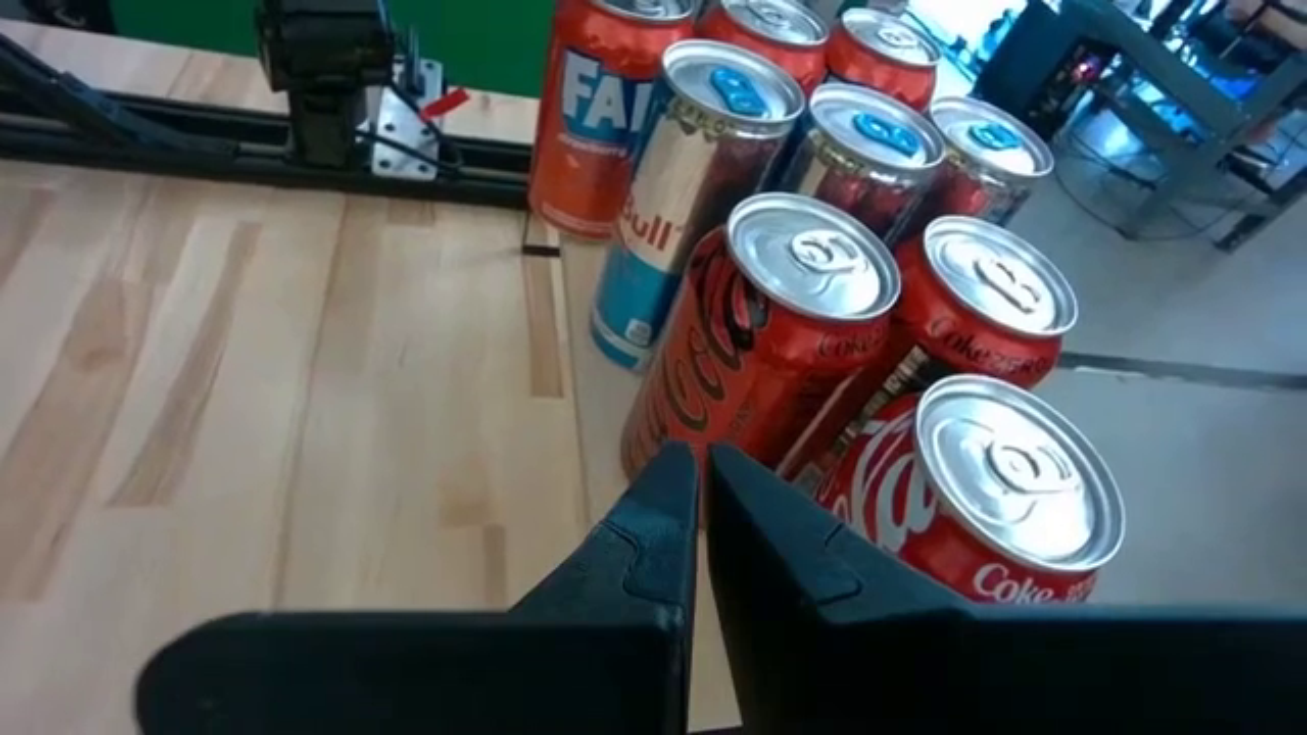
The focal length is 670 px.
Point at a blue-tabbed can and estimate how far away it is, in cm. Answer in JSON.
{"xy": [728, 99], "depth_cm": 21.9}
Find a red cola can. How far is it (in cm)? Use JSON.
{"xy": [779, 327], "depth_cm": 18.0}
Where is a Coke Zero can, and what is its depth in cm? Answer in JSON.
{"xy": [987, 305], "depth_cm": 20.1}
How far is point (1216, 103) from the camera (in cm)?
258.3
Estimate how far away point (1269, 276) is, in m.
2.841
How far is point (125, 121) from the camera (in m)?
0.476
